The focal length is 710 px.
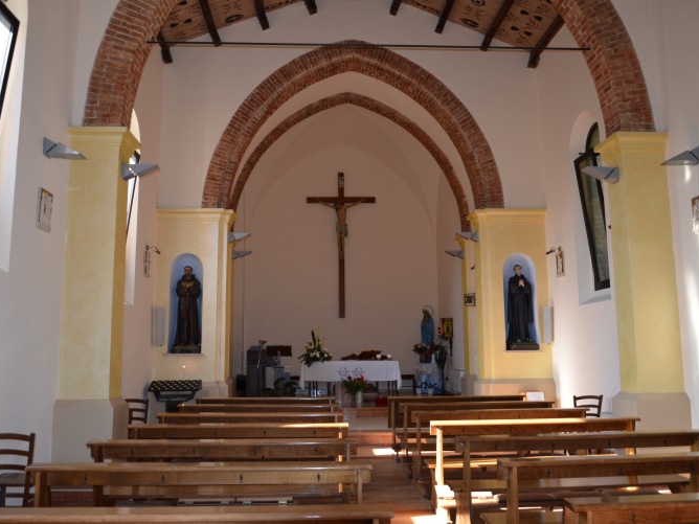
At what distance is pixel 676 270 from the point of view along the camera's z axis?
23.8ft

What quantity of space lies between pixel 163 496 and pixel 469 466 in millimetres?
2048

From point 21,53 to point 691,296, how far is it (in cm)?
663

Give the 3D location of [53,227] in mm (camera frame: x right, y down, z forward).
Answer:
(-2814, -329, 6681)

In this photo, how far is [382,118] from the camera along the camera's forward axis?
1634 cm

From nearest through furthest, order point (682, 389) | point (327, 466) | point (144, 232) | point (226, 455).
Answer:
1. point (327, 466)
2. point (226, 455)
3. point (682, 389)
4. point (144, 232)

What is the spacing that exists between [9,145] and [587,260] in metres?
7.61

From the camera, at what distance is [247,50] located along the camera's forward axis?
1150 cm

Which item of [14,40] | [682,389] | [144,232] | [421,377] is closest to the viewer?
[14,40]

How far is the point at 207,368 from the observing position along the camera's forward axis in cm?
1094

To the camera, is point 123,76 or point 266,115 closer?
point 123,76

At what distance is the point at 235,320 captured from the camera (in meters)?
16.3

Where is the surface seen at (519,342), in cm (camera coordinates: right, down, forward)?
(274, 130, 1144)

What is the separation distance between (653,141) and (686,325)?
191 cm

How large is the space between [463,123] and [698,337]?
19.3ft

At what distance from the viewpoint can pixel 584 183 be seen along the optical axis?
33.3ft

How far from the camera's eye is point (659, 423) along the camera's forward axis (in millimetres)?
6969

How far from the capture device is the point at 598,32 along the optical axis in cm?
762

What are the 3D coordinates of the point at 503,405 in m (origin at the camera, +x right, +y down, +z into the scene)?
(1.73, 1.60, 7.93)

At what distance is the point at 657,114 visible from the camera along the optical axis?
7.46 meters

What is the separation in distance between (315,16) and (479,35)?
273cm

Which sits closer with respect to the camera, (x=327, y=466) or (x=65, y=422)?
(x=327, y=466)
